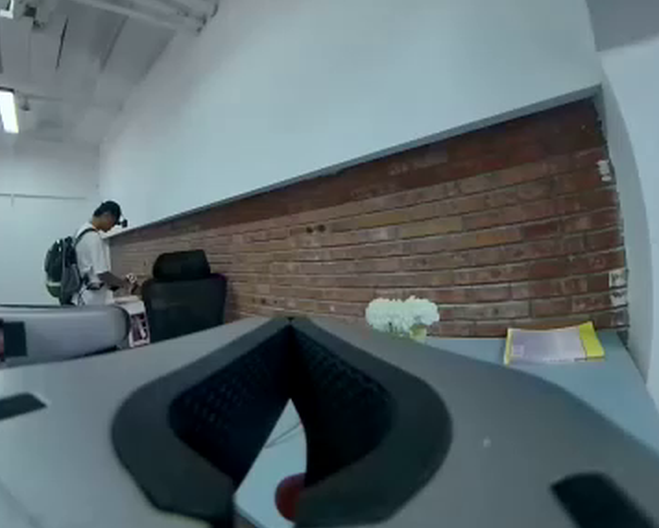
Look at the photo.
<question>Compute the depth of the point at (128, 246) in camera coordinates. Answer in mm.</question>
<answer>3121</answer>
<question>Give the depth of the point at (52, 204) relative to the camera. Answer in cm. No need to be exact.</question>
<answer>322</answer>
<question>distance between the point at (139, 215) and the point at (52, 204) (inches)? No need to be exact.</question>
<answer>109</answer>
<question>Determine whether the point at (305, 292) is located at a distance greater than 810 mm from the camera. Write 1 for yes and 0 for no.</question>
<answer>1</answer>
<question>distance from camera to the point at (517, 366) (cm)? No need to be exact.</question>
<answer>68</answer>
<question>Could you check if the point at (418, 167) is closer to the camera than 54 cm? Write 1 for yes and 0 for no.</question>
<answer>0</answer>
